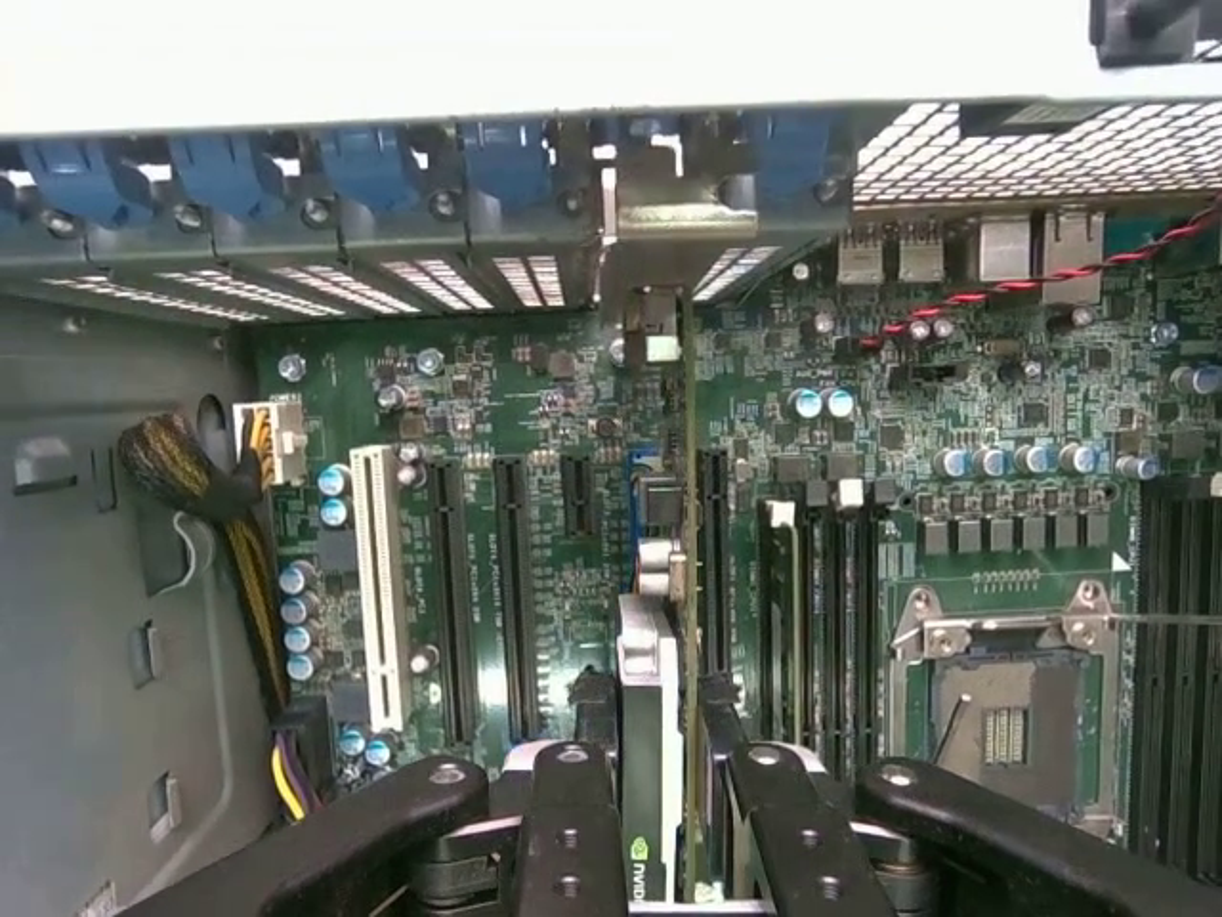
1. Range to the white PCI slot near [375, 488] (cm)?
I'd estimate 22.2 cm.
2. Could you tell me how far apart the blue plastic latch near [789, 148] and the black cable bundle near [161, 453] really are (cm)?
14.3 cm
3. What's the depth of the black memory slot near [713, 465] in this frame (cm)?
I'd estimate 23.0 cm.
